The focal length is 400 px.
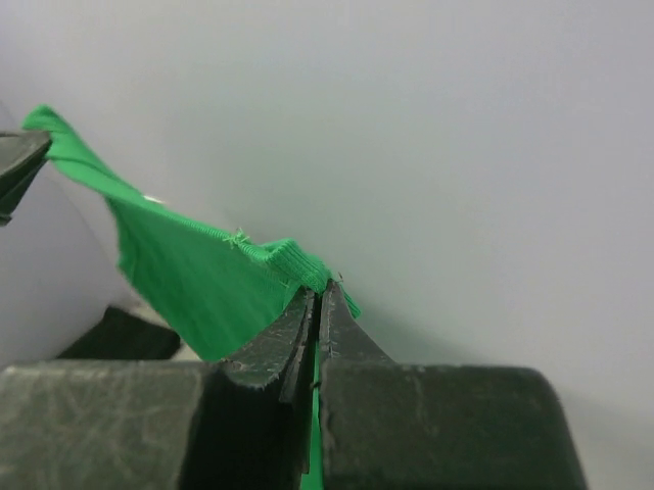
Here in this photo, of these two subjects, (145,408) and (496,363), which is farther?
(496,363)

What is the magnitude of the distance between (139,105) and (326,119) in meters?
0.241

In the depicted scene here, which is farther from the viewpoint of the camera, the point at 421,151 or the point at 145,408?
the point at 421,151

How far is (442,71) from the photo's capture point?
0.245 m

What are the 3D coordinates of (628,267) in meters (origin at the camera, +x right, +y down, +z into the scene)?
(0.187, 0.016, 0.253)

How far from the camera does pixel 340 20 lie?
0.854 feet

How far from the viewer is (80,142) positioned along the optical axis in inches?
12.13

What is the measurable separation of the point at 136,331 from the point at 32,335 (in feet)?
0.576

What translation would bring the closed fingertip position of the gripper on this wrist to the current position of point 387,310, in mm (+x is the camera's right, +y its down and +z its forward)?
(59, 51, 261)

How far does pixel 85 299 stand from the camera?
2.592ft

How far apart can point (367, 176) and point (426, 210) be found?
0.054 meters

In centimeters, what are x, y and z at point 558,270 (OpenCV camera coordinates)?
(15.7, 1.9, 28.0)

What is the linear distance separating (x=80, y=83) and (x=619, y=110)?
1.741 feet

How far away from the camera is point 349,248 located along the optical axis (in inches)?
15.08

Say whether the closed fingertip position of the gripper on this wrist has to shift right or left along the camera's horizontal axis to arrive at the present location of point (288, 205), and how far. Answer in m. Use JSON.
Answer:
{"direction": "left", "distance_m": 0.040}

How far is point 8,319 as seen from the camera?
26.89 inches

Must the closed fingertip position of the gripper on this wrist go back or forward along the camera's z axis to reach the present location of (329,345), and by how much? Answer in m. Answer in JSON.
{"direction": "back", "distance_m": 0.062}

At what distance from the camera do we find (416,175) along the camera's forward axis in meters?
0.296

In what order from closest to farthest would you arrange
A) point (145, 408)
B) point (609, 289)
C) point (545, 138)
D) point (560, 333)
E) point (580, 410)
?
point (145, 408) < point (545, 138) < point (609, 289) < point (560, 333) < point (580, 410)

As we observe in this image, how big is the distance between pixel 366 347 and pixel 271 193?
326mm

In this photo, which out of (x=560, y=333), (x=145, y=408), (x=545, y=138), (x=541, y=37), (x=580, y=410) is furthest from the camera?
(x=580, y=410)

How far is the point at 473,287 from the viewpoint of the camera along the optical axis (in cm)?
33.1

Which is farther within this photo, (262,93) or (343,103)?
(262,93)

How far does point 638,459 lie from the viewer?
1.144 feet

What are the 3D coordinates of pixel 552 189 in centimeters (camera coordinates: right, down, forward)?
(13.6, -3.3, 25.0)

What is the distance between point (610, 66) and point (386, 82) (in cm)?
12.6

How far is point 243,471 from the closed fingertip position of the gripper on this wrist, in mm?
104
